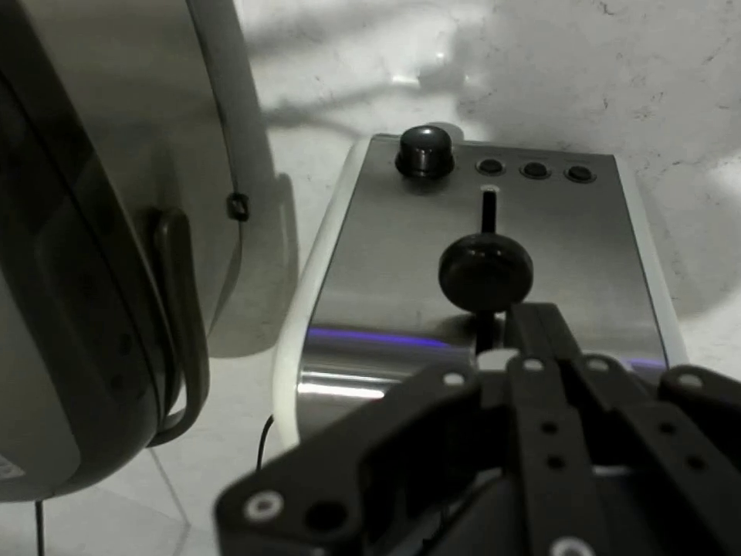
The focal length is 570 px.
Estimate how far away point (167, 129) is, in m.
0.240
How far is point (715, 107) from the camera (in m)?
0.303
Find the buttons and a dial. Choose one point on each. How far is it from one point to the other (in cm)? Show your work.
Buttons: at (535, 170), depth ≈ 28.3 cm
Dial: at (425, 150), depth ≈ 27.0 cm
Difference in the image plane ≈ 5.5 cm
Depth difference = 28.3 - 27.0 = 1.3 cm
Distance = sqrt(difference in the image plane^2 + depth difference^2) = sqrt(5.5^2 + 1.3^2) = 5.7 cm
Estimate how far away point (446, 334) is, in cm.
21.0
